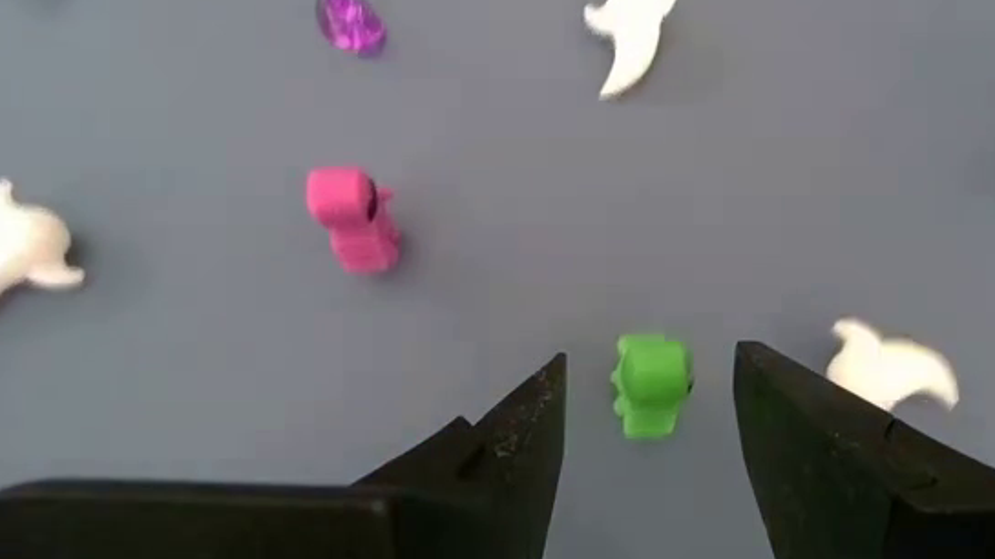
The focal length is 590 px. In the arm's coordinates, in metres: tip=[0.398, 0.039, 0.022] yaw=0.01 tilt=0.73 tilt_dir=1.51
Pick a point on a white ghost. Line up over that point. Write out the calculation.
White ghost: at (891, 368)
Where the gripper would land: (636, 370)
Gap right in the image ~ 0.058 m
Gap up in the image ~ 0.004 m
Image right, in the arm's axes = (cos(yaw), sin(yaw)) = (cos(0.01), sin(0.01)) = (1.000, 0.010)
Image up, in the arm's axes = (-sin(yaw), cos(yaw)) = (-0.010, 1.000)
Move = gap right * image right + gap up * image up = 0.058 * (1.000, 0.010) + 0.004 * (-0.010, 1.000) = (0.058, 0.005) m
New position = tip + move = (0.398, 0.039) + (0.058, 0.005) = (0.456, 0.044) m
Distance to move = sqrt(0.058**2 + 0.005**2) = 0.058 m
Lined up to begin with (within 0.02 m)? 0.058 >= 0.02, so no
